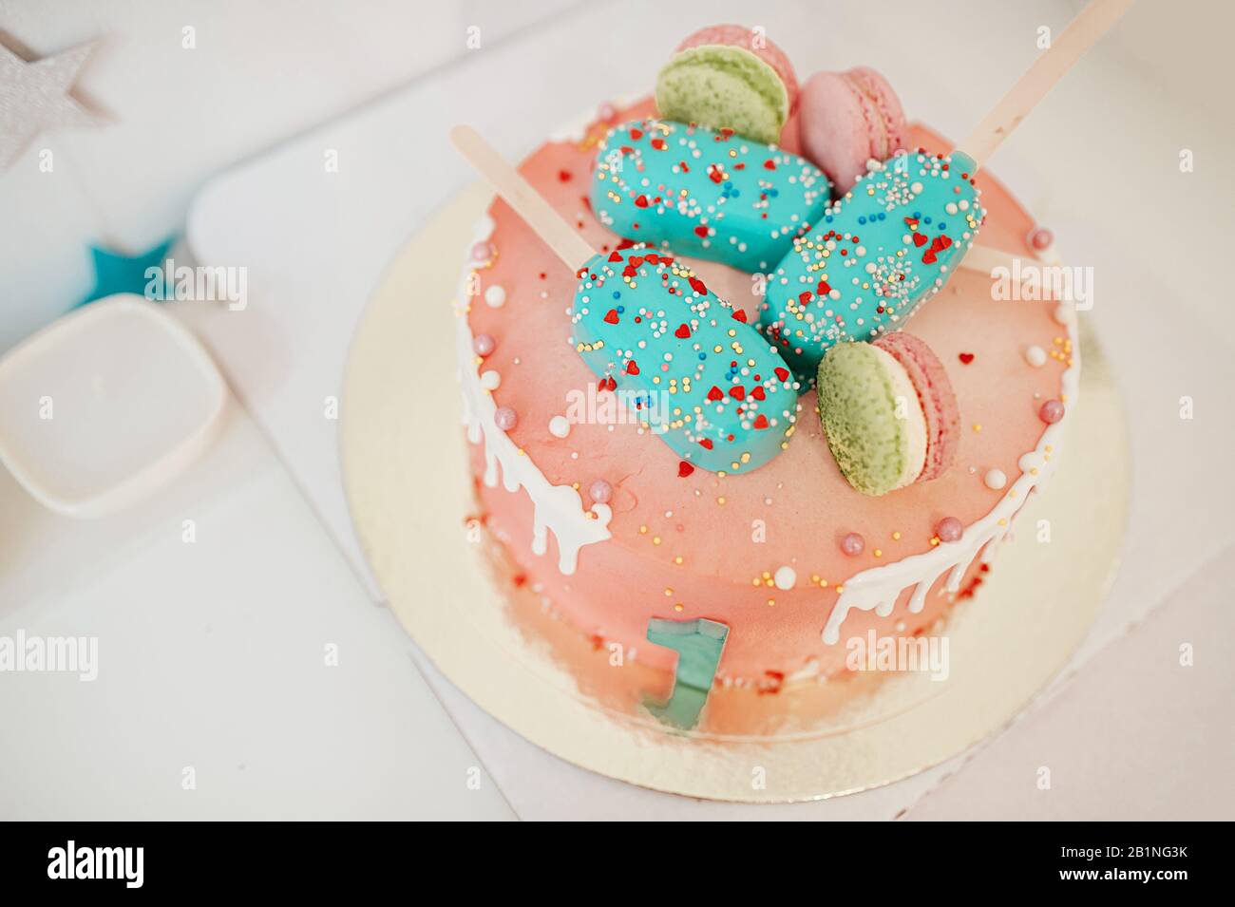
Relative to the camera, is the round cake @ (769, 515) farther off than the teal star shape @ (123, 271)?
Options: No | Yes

No

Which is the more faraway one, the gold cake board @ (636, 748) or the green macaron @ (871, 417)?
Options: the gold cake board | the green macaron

the gold cake board

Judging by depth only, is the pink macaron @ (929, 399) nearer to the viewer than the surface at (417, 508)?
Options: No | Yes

Yes

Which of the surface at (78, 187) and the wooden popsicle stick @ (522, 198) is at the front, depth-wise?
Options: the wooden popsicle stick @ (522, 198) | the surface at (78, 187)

the wooden popsicle stick @ (522, 198)

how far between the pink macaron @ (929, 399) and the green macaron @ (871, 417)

1.8 cm

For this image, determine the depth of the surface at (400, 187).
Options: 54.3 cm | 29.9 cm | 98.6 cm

54.3 cm

